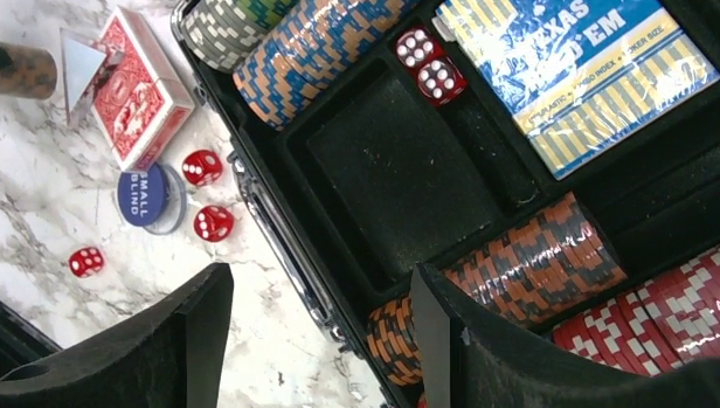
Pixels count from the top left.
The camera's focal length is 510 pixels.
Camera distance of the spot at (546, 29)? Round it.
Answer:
20 cm
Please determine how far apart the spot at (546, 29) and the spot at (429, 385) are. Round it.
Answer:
15 cm
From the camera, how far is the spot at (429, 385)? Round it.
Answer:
12 cm
